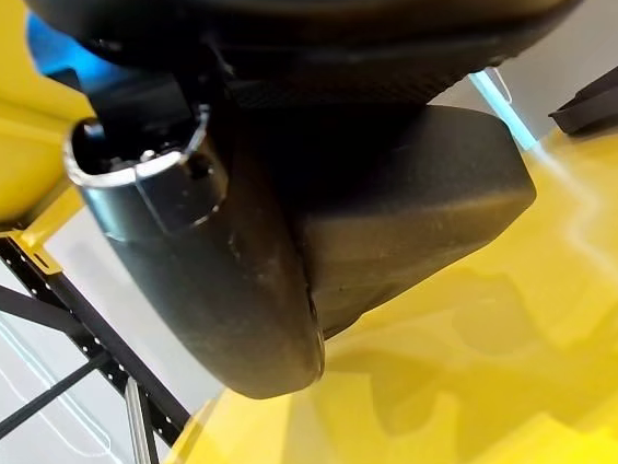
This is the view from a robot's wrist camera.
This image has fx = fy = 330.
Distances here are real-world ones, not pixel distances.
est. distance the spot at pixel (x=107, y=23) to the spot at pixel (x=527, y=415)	14.6 centimeters
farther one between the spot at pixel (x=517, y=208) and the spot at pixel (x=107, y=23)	The spot at pixel (x=517, y=208)
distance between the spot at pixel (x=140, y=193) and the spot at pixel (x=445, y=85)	5.7 centimeters
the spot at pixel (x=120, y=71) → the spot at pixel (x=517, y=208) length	8.7 centimeters
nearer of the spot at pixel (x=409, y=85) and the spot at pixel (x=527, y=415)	The spot at pixel (x=409, y=85)
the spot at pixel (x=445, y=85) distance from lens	6.3 centimeters
